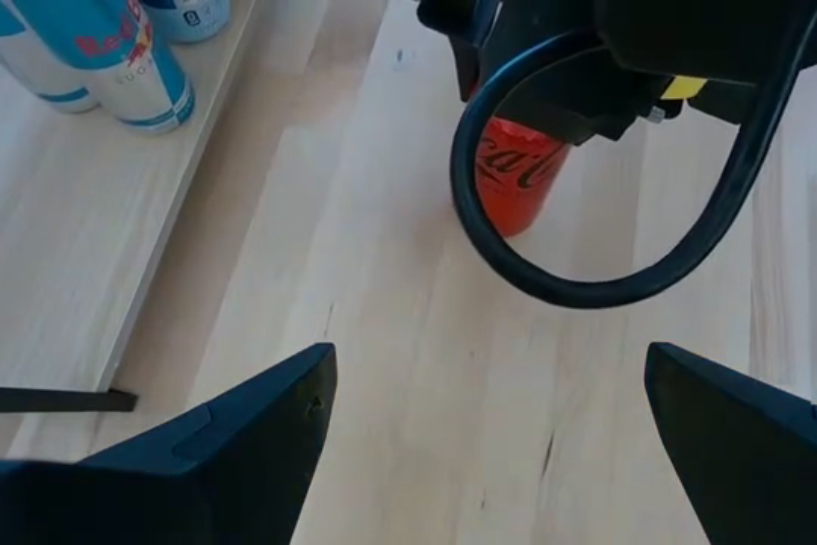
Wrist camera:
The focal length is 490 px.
The horizontal and vertical correction to target the silver canned beverage @ <17, 50> is twenty-four centimetres to the left and eight centimetres up.
